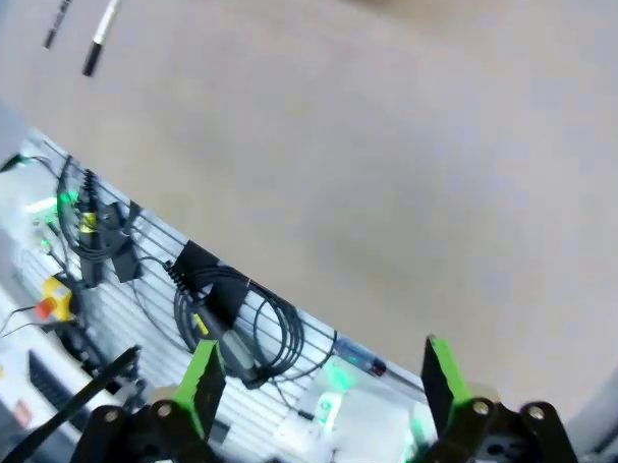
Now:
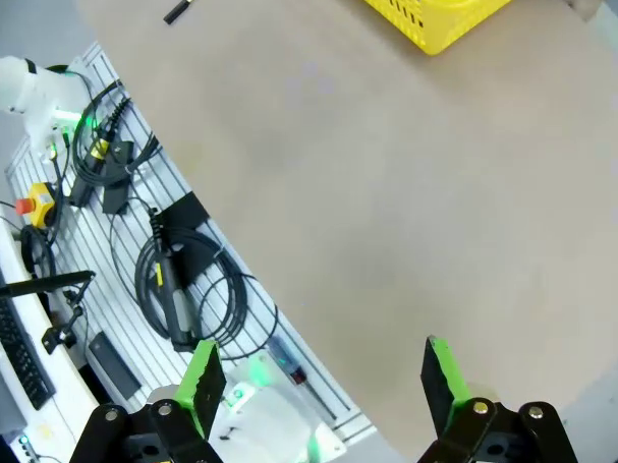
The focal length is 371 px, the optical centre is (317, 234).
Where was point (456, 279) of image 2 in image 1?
[488, 263]
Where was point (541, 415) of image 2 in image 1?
on the gripper
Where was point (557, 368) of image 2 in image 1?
[604, 330]
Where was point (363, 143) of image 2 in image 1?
[360, 138]
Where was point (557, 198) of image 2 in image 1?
[579, 156]
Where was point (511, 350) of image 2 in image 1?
[556, 322]
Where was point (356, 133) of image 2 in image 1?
[350, 128]
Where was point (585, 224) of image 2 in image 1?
[612, 177]
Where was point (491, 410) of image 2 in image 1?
on the gripper
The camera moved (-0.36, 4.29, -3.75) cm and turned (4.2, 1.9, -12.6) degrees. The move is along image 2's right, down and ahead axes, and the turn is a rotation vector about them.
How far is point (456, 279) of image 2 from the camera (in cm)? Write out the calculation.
In image 1: (488, 263)
Lens distortion: too large to triangulate
Estimated depth ≈ 39.8 cm
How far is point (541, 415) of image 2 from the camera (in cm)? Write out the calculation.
In image 1: it moves with the camera, so can't triangulate
Estimated depth ≈ 7.8 cm
